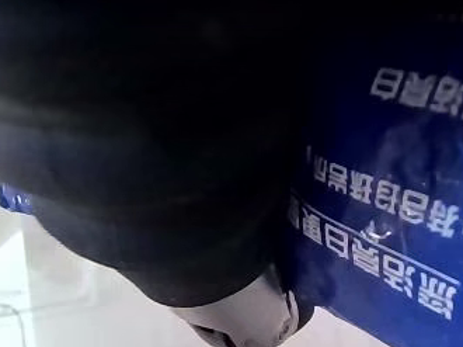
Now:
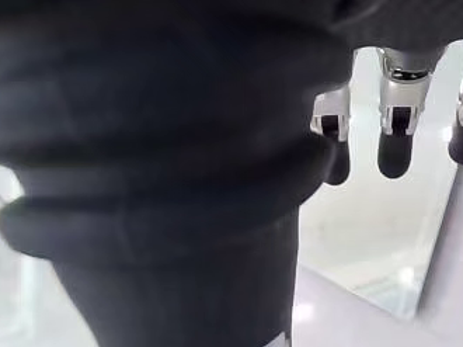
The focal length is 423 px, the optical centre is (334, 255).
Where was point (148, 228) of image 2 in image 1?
on the gripper
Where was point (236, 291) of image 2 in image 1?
on the gripper
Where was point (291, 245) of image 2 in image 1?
on the gripper
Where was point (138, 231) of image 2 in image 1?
on the gripper
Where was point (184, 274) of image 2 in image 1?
on the gripper
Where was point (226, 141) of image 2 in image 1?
on the gripper
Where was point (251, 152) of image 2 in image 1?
on the gripper
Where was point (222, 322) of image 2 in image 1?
on the gripper
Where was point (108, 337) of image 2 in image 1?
on the gripper
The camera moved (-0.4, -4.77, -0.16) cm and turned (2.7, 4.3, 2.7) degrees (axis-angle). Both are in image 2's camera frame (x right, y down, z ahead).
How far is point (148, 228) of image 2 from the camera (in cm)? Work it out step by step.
In image 1: it moves with the camera, so can't triangulate
Depth ~ 5.0 cm
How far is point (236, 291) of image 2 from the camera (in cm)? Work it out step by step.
In image 1: it moves with the camera, so can't triangulate
Depth ~ 6.1 cm
